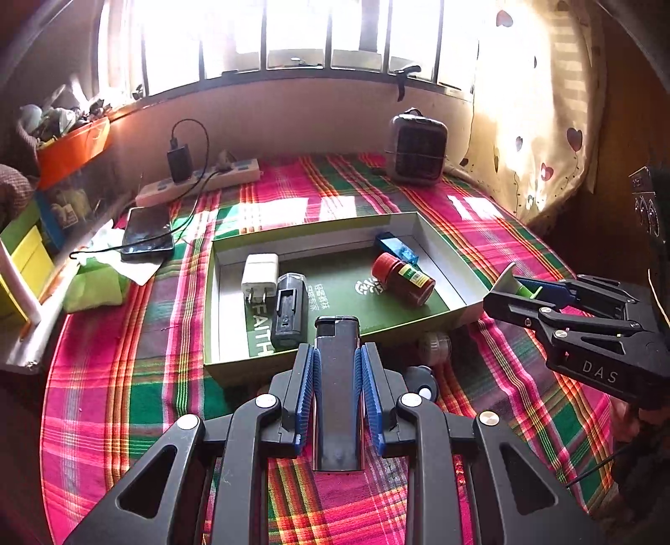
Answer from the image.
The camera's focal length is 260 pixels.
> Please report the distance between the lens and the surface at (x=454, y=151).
0.609 metres
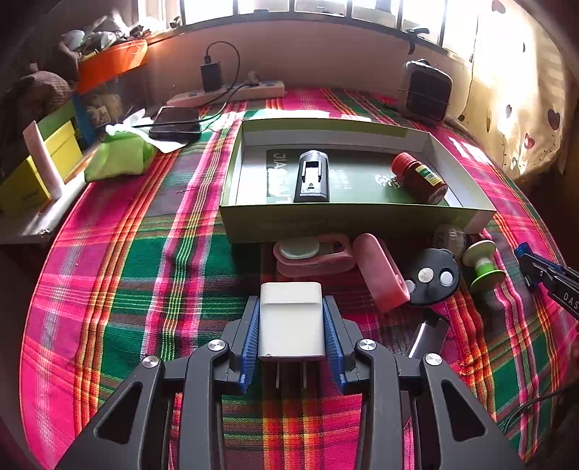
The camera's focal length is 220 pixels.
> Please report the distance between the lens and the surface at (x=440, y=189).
0.162 metres
